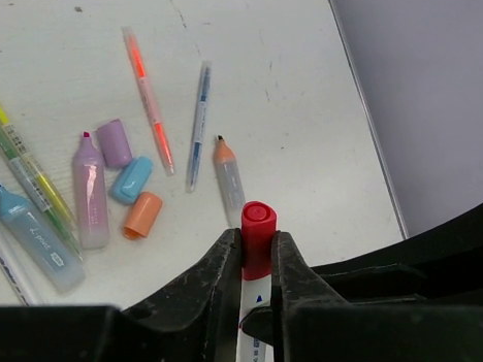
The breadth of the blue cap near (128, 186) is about 0.9 inches.
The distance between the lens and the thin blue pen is 18.2 inches.
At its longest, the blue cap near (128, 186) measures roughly 1.9 inches.
